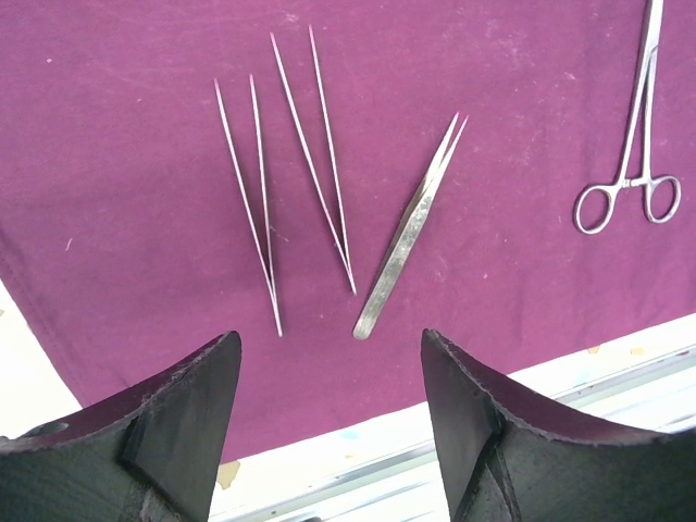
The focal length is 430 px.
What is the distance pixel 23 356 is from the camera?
8.54 inches

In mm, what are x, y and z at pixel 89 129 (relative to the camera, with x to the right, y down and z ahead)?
(-118, -60, 187)

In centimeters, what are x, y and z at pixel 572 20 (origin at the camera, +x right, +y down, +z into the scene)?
(10.7, -12.0, 20.6)

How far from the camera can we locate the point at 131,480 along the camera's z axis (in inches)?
2.85

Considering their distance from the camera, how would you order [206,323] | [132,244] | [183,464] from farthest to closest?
[206,323]
[132,244]
[183,464]

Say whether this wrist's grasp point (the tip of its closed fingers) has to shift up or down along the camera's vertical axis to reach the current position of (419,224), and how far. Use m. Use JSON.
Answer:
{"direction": "up", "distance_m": 0.045}

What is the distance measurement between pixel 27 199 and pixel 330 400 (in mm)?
188

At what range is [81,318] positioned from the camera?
21.5cm

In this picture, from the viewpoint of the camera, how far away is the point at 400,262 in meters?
0.230

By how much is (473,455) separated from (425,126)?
16.5 centimetres

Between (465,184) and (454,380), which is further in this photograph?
(465,184)

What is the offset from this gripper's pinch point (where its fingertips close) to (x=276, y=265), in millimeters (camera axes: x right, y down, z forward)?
(-33, -24, 75)

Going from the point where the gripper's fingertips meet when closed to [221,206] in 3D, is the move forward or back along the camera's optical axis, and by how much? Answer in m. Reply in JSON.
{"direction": "forward", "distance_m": 0.060}

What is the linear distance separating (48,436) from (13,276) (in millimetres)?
181

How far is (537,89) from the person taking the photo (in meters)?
0.215

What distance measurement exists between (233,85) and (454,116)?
107 mm

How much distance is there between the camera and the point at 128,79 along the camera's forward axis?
0.183m

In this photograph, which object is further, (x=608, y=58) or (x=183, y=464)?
(x=608, y=58)

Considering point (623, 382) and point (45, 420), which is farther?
point (623, 382)

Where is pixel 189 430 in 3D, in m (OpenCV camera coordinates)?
(-0.039, 0.039, 0.099)

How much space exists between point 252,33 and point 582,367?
0.926 ft

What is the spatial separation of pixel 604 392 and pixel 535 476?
0.942ft

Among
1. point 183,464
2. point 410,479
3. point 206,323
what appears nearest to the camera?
point 183,464

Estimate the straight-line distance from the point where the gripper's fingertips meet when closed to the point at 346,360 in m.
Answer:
0.108

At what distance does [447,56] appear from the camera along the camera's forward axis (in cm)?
20.2

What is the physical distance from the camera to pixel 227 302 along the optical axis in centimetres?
22.6

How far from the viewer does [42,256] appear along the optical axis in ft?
0.661
